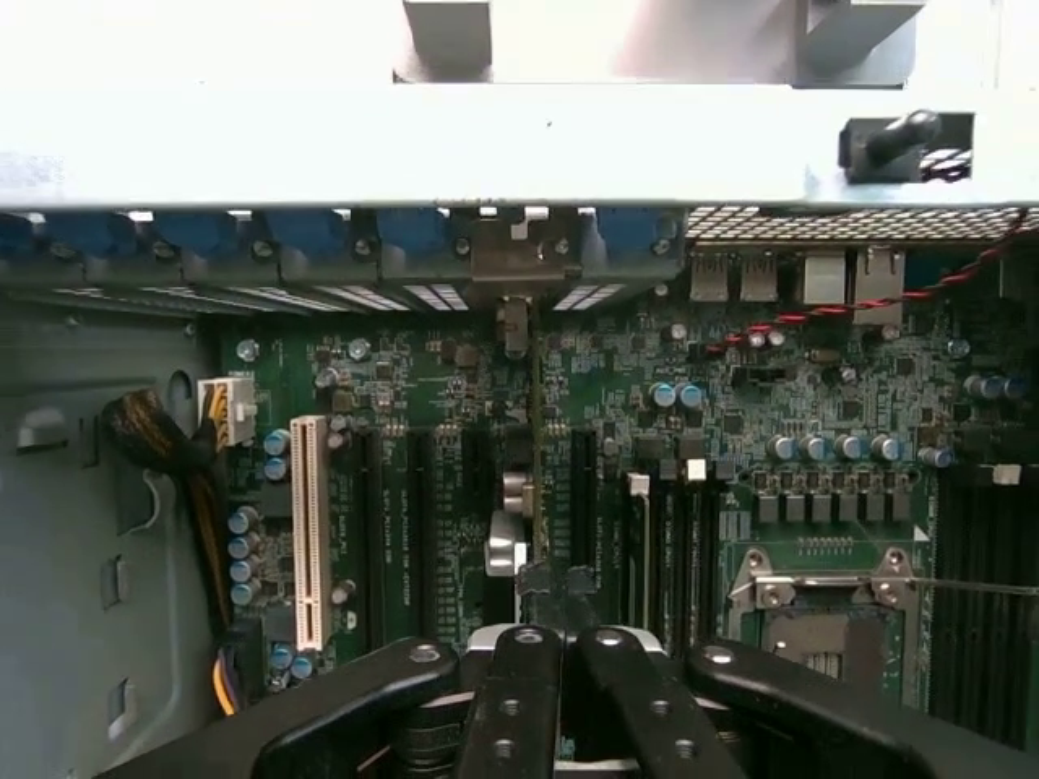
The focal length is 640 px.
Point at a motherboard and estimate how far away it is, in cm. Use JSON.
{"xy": [676, 461], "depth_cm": 22.9}
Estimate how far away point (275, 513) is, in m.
0.24
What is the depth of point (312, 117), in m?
0.09
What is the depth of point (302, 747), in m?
0.08
